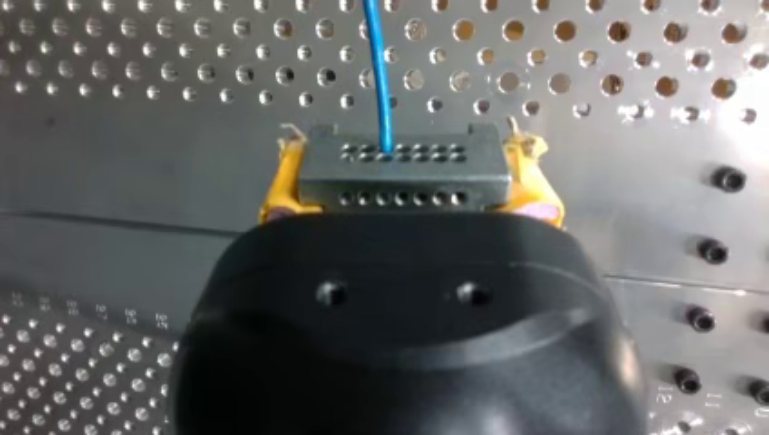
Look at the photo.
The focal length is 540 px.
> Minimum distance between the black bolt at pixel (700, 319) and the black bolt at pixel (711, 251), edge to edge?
2.1 cm.
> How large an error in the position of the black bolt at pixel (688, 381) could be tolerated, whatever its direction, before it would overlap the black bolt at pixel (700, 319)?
1.9 cm.
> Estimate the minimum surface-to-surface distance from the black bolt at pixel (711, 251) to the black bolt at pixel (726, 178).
2.1 cm.
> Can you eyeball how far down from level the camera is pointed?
69°.
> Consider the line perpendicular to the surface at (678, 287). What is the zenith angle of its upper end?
0°.
